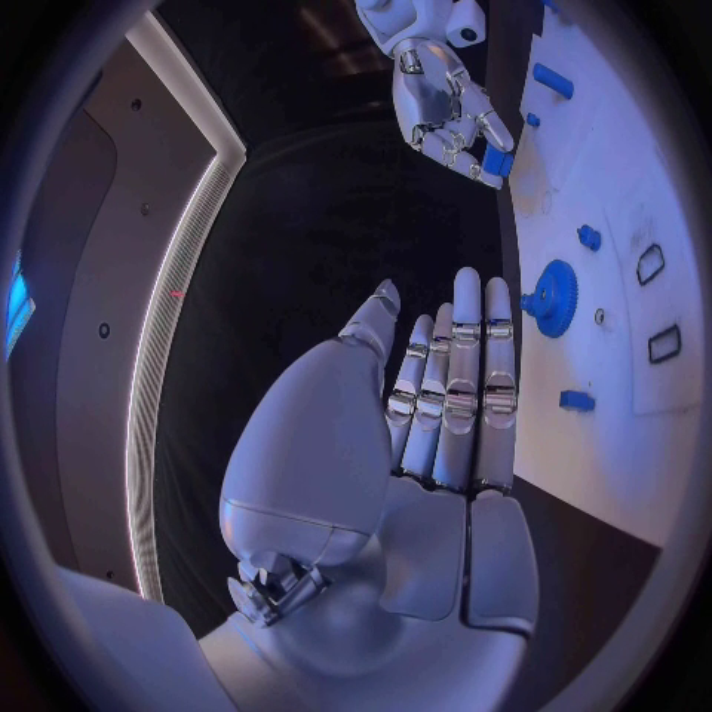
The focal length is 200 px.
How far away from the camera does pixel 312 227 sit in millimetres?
742

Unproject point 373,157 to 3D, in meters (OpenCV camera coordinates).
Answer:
(0.063, -0.712, 0.733)

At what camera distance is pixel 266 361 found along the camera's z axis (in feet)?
2.23

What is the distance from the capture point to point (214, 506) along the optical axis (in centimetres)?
62.2

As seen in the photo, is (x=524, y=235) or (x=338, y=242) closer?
(x=524, y=235)

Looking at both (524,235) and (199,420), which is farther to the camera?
(199,420)

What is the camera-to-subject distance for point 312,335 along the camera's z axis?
65.4 cm

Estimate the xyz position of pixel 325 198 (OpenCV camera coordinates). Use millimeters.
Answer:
(-143, -545, 756)

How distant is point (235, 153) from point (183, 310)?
953 millimetres

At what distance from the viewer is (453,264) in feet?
1.86

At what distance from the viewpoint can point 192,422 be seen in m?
0.72

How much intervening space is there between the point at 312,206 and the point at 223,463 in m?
0.93

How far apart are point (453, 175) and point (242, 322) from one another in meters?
0.97

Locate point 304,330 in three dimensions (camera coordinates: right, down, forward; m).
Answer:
(-0.183, -0.072, 0.664)

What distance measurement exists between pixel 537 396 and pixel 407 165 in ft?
2.78

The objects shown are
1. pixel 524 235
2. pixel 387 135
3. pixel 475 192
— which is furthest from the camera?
pixel 387 135

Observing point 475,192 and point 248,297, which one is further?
point 248,297

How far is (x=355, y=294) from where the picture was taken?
0.64m

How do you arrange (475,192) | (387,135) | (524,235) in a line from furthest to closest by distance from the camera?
(387,135), (475,192), (524,235)

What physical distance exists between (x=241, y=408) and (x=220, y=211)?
1.08 meters

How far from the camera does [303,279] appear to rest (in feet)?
2.31

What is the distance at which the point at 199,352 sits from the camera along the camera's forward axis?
0.79m

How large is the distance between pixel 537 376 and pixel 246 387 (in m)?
0.80
